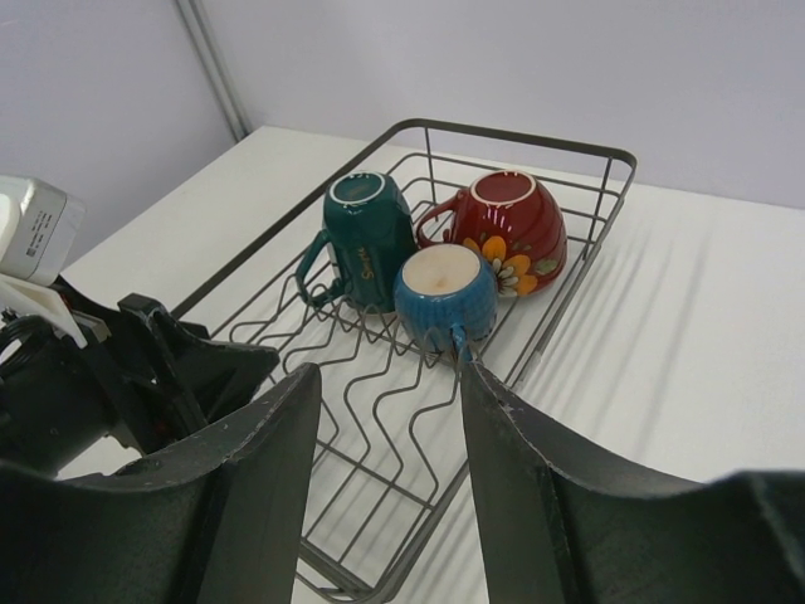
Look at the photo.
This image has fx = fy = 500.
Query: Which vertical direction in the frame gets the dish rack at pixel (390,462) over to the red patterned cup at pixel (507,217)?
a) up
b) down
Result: a
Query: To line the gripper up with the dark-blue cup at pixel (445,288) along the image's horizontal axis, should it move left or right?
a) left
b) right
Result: b
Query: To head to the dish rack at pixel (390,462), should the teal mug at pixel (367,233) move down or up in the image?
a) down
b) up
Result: a
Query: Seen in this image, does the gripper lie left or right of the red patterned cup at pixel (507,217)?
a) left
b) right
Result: a
